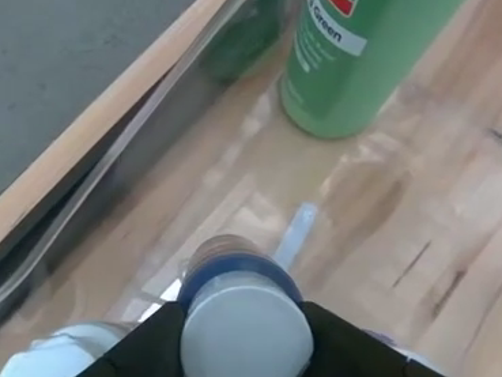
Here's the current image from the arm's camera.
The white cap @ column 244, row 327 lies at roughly 9.1 cm from the camera.
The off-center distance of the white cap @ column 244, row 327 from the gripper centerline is 0.3 cm left.
